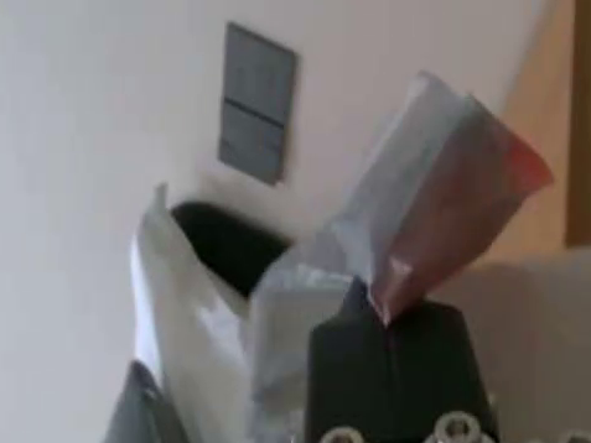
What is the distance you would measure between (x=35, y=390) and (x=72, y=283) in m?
0.498

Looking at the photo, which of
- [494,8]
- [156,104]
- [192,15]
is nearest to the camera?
[494,8]

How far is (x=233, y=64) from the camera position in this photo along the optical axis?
74.8cm

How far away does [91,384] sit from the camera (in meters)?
1.438

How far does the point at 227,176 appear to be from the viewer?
2.828 ft

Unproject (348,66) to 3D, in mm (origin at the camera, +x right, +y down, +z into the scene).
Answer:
(63, -135, 685)

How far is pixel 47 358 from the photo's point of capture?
143.8cm

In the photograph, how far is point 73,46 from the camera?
835mm

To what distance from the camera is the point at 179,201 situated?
92.8 cm

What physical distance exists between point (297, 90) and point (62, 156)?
0.445 m

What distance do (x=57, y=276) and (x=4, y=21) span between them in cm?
45.2

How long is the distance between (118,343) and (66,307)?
0.117 meters

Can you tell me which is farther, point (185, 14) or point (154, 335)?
point (154, 335)

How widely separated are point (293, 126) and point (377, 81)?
132mm

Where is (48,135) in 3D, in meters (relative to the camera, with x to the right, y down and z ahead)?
(-0.379, -0.101, 0.960)

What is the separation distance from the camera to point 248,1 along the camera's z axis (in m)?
0.691

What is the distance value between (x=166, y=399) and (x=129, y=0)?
394mm

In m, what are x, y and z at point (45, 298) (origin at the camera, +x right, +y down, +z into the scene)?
(-0.508, 0.118, 1.272)

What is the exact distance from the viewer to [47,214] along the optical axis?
1085 millimetres

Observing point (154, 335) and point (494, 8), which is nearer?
point (494, 8)

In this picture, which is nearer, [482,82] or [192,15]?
[482,82]

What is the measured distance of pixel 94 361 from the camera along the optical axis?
136.0cm

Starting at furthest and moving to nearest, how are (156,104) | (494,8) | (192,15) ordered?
(156,104), (192,15), (494,8)
